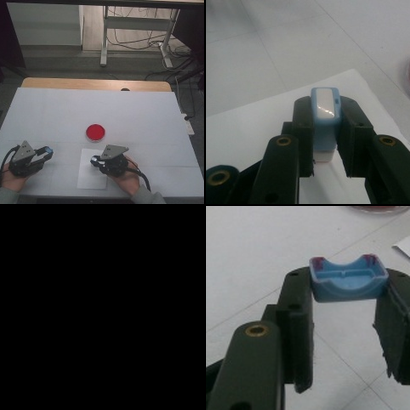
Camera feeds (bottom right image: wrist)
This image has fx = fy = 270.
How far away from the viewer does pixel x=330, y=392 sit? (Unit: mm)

Approximately 145 mm

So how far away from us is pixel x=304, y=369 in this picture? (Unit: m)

Approximately 0.087 m

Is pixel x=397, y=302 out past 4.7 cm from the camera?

Yep

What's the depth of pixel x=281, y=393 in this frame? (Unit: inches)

Approximately 2.5 in

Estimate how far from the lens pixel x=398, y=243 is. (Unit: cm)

Approximately 21.6 cm

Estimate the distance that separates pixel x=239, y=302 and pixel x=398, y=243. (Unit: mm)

Approximately 133 mm

